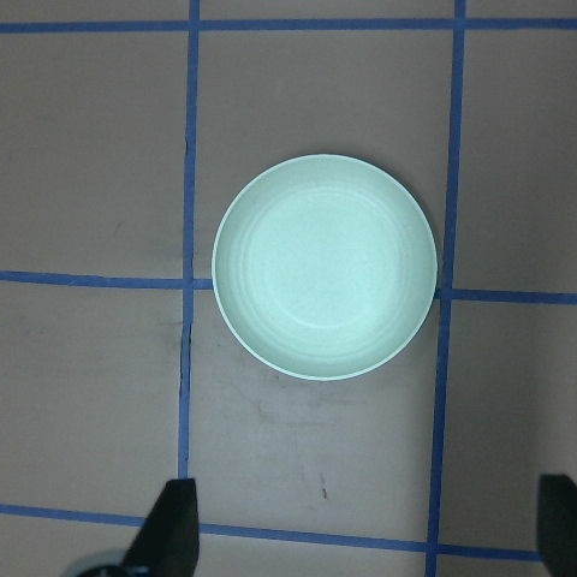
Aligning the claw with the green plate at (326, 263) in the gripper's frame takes 0.7 centimetres left and 4.4 centimetres up.
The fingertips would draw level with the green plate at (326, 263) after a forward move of 36.0 centimetres.
